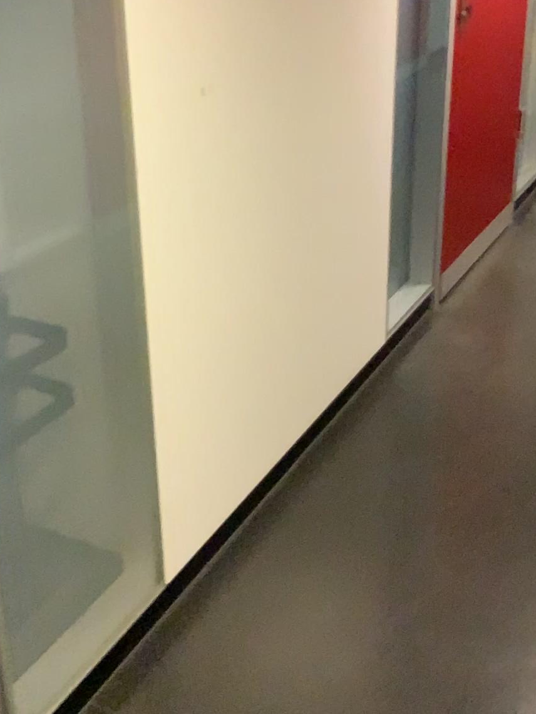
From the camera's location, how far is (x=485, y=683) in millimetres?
1966

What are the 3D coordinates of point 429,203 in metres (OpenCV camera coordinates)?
(0.52, -0.49, 3.21)

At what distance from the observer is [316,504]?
8.15 feet

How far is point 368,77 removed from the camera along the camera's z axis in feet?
8.34

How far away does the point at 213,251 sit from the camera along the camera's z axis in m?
2.00

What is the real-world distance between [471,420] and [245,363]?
2.82 feet

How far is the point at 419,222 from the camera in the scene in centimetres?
317

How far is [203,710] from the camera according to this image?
1.91 metres

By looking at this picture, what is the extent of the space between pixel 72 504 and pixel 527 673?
93 cm

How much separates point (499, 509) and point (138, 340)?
107 centimetres

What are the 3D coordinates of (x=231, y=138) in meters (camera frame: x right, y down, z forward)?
(-0.07, -0.43, 1.97)

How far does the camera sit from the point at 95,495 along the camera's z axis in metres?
1.81

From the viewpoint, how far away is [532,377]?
9.98 ft

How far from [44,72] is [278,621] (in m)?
1.22

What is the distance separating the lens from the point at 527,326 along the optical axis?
11.0ft

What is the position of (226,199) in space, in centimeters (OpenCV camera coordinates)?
(-8, -32, 200)
